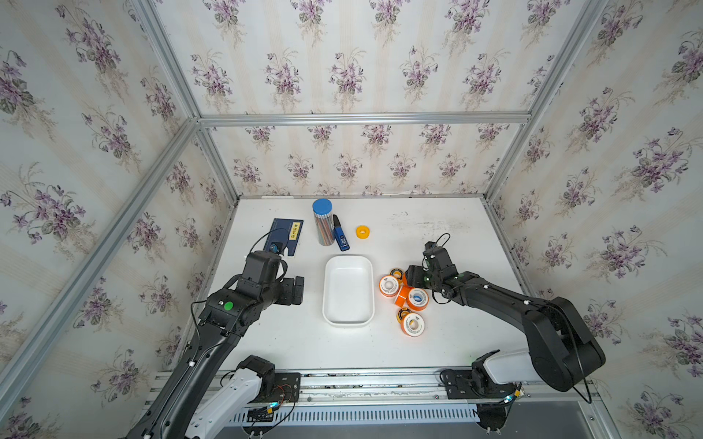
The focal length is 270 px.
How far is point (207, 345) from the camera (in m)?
0.433
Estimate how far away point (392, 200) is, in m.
1.256
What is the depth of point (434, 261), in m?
0.725
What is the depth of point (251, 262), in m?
0.525
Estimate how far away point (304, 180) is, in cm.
121.4
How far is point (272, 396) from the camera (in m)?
0.734
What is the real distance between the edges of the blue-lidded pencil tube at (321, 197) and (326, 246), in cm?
21.3
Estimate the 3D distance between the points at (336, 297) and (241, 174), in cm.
69.0
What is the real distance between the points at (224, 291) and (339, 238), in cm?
58.3
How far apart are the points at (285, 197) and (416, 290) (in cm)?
73.0
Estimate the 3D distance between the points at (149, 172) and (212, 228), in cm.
39.6
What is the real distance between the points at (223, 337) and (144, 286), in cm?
47.8
